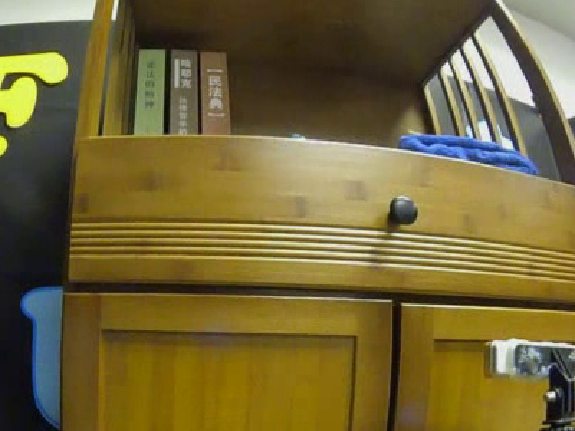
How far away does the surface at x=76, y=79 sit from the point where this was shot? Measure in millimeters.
From where the picture was taken, the surface at x=76, y=79 is about 907 millimetres away.

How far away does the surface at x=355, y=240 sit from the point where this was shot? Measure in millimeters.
From where the picture was taken, the surface at x=355, y=240 is about 400 millimetres away.

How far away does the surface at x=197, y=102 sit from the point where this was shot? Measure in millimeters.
From where the picture was taken, the surface at x=197, y=102 is about 689 millimetres away.

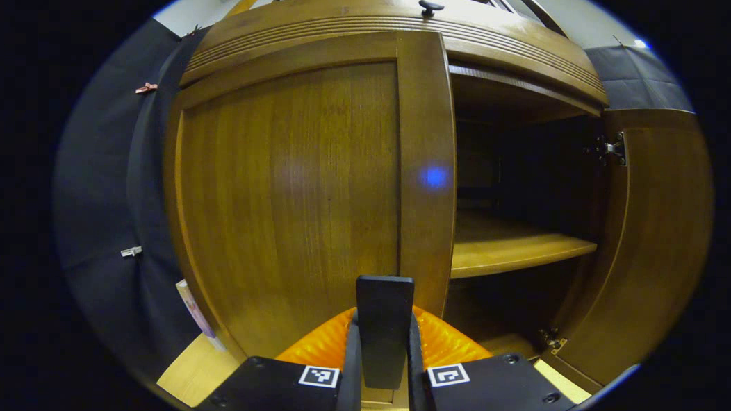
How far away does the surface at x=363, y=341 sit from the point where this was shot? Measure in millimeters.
From where the picture was taken, the surface at x=363, y=341 is about 118 millimetres away.

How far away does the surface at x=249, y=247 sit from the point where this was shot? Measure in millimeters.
From where the picture was taken, the surface at x=249, y=247 is about 185 millimetres away.

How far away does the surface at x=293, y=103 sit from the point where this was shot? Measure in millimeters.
From where the picture was taken, the surface at x=293, y=103 is about 154 millimetres away.

